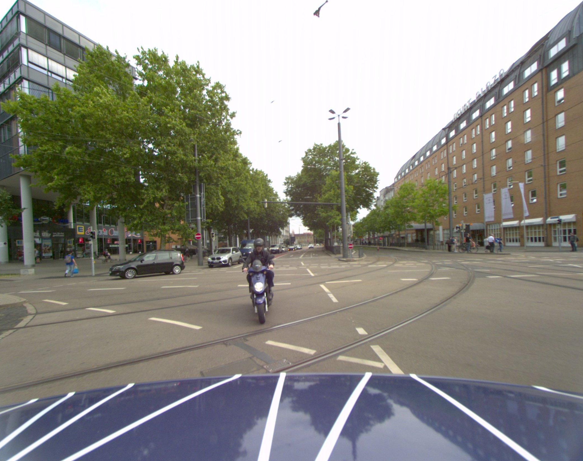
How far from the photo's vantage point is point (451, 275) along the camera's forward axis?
38.4 ft

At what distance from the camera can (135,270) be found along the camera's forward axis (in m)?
14.2

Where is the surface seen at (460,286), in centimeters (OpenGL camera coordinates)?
(598, -200, -911)

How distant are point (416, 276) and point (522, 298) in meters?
4.73

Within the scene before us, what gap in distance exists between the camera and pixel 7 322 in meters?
5.96

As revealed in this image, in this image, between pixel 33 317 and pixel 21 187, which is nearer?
pixel 33 317

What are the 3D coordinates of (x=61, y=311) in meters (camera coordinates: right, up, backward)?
(-6.61, -2.32, -6.88)

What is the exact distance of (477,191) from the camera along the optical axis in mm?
48325

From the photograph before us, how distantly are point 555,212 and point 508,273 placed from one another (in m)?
30.7

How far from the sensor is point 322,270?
15827 mm

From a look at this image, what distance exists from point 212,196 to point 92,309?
2252 cm

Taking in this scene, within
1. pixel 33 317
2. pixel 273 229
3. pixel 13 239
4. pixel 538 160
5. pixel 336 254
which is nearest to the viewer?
pixel 33 317

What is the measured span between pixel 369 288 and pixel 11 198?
2541cm

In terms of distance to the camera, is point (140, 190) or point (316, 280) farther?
point (140, 190)

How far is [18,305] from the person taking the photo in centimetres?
739

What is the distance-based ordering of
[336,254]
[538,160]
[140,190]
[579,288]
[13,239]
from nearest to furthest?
[579,288]
[140,190]
[336,254]
[13,239]
[538,160]

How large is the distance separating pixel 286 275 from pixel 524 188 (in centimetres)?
3344

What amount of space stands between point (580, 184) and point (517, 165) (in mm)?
9847

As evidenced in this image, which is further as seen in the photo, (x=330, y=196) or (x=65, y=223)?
(x=65, y=223)

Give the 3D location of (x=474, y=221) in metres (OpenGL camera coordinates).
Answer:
(33.72, 1.52, -48.22)

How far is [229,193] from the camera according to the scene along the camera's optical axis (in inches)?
1247

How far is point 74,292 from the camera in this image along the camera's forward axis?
10.1 m

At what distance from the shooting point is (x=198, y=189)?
23.2 metres
